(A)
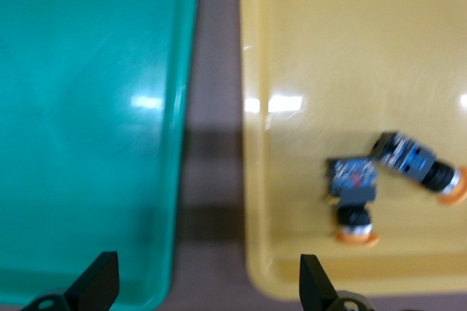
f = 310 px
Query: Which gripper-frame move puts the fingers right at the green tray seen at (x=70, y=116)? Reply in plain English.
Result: The gripper-frame move from the fingertips to the green tray seen at (x=70, y=116) is 5.3 inches left, 3.0 inches up and 4.9 inches forward.
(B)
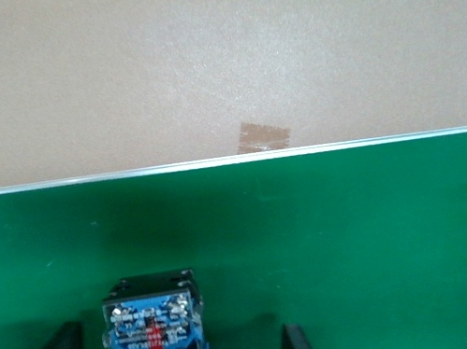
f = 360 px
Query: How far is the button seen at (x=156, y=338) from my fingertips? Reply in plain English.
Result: The button seen at (x=156, y=338) sits 1.7 inches from the gripper's fingertips.
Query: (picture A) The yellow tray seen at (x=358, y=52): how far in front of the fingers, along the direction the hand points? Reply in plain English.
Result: Looking down the gripper's axis, the fingertips are behind the yellow tray seen at (x=358, y=52) by 5.2 inches.
